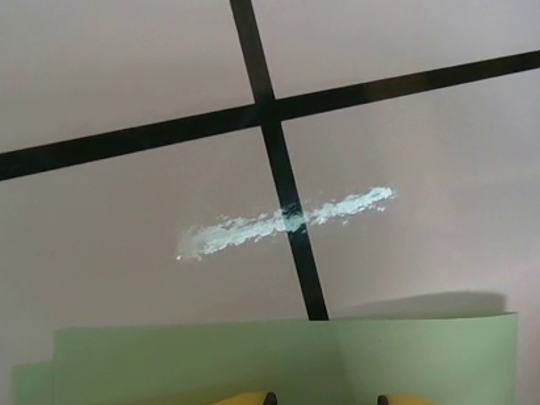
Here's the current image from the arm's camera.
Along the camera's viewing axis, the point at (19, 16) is 8.3 centimetres out.
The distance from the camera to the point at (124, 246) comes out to 8.7 centimetres.
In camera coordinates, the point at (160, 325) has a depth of 8.9 centimetres.
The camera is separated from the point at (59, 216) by 8.4 centimetres.
